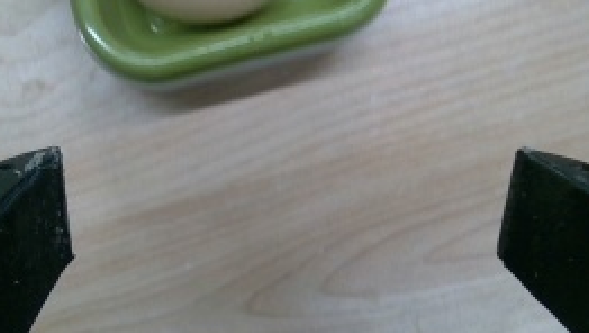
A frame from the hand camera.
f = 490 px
Input: Let me know the depth of point (219, 221). Measure in centimetres. Return JSON.
Output: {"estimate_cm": 17.2}
Input: How far off is point (441, 57) from whoever took this picture? Measure in centimetres. Return JSON.
Output: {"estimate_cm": 18.2}
Input: I'd like the distance from the camera to point (455, 102). Measure in centimetres. Return JSON.
Output: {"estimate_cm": 18.3}
Input: Point (455, 102) from point (475, 73), distance? Measure in centimetres. Return JSON.
Output: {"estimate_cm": 1.3}
Input: Based on this photo, what's the distance between point (450, 138) and point (219, 221)? Measure in centimetres. Return JSON.
Output: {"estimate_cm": 8.8}
